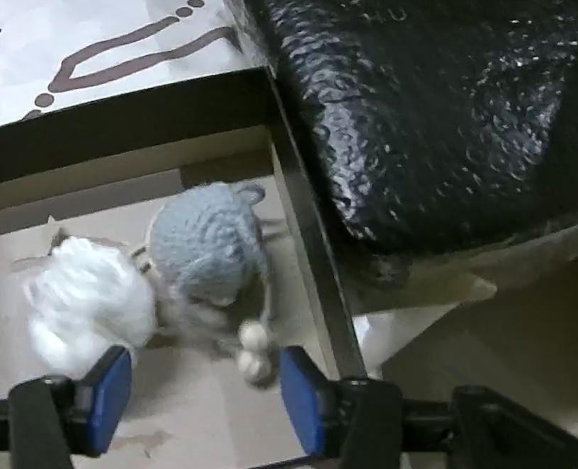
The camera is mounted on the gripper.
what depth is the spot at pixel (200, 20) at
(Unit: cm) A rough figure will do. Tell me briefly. About 33 centimeters from the camera.
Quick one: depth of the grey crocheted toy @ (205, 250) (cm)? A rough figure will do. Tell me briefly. That's 21 centimeters.
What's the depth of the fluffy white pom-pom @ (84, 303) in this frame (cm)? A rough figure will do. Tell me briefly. Approximately 20 centimeters.
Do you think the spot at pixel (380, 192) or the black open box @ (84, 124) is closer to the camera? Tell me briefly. The spot at pixel (380, 192).
